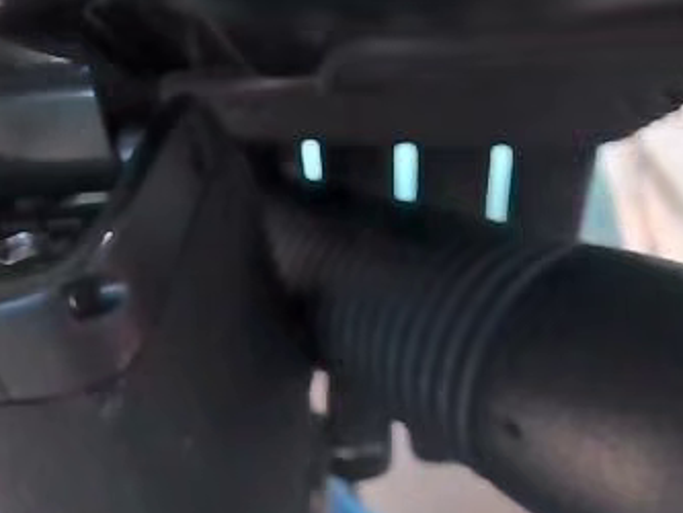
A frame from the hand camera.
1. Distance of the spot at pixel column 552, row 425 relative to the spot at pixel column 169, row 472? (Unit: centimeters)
4.4 centimeters
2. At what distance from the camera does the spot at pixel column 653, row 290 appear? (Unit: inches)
2.7 inches
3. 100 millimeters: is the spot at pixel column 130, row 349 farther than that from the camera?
no
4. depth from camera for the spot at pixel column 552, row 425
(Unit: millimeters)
64 millimeters
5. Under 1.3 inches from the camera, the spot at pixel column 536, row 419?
no
